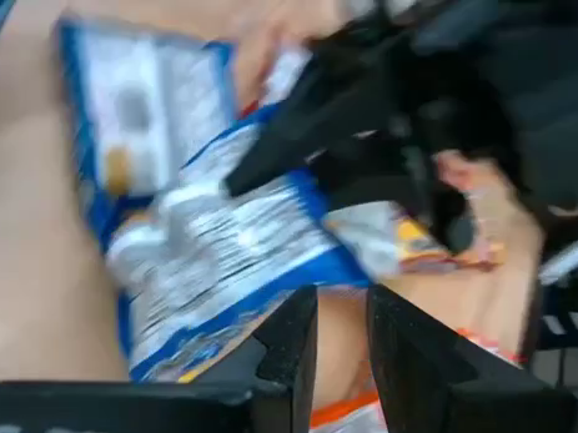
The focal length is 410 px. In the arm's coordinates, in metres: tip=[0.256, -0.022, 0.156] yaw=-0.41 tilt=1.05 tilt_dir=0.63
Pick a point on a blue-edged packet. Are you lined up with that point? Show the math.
Blue-edged packet: at (207, 261)
Going straight down, the gripper lands at: (179, 352)
Offset right in the image ≈ -0.003 m
Offset up in the image ≈ 0.034 m
Image right, in the arm's axes = (cos(yaw), sin(yaw)) = (cos(-0.41), sin(-0.41)) = (0.917, -0.399)
Image up, in the arm's axes = (-sin(yaw), cos(yaw)) = (0.399, 0.917)
Move = offset right × image right + offset up × image up = -0.003 × (0.917, -0.399) + 0.034 × (0.399, 0.917) = (0.011, 0.032) m
Goal = tip + move = (0.256, -0.022) + (0.011, 0.032) = (0.267, 0.010) m
Length of the move = √(0.011² + 0.032²) = 0.034 m
Lined up (within 0.02 m)? 0.034 ≥ 0.02, so no
